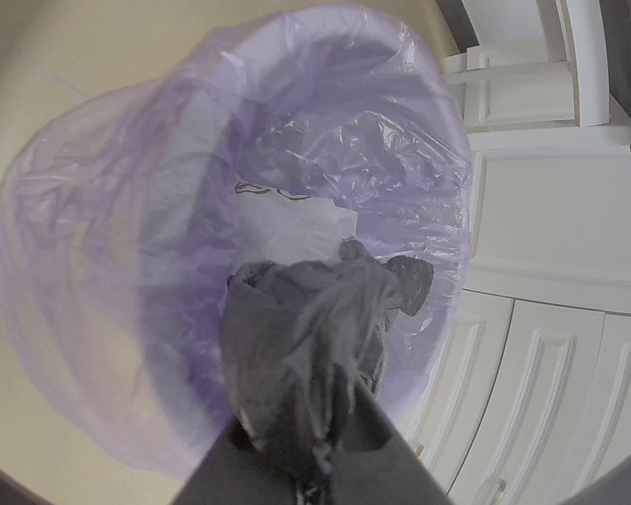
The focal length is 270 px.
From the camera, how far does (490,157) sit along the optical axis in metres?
0.594

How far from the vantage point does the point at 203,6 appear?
22.7 centimetres

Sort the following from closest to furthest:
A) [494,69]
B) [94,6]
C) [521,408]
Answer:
1. [94,6]
2. [521,408]
3. [494,69]

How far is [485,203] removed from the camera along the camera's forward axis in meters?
0.580

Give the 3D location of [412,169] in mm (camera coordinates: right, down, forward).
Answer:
(72, -59, 188)

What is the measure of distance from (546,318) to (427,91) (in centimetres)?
53.4

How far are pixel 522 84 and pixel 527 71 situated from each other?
17.5 centimetres

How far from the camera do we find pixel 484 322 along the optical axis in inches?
20.49

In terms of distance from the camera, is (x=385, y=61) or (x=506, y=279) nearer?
(x=385, y=61)

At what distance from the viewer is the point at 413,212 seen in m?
0.207

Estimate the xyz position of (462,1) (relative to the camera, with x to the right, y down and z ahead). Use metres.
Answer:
(0.564, -0.888, 0.667)

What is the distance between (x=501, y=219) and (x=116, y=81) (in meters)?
0.718

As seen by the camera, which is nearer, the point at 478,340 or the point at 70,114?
the point at 70,114

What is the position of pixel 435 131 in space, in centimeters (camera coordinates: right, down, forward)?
(8.3, -8.0, 16.5)

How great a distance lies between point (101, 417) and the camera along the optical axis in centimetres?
23.4

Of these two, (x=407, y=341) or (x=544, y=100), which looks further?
(x=544, y=100)

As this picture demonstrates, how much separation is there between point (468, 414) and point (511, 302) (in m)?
0.239

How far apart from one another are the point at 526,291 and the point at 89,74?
0.751 m

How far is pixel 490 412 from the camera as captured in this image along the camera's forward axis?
452 mm

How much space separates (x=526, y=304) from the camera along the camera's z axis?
470 mm

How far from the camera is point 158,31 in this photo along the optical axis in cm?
20.3

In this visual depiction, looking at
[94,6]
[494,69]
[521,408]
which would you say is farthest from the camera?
[494,69]

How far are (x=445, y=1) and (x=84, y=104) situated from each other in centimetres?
117.6
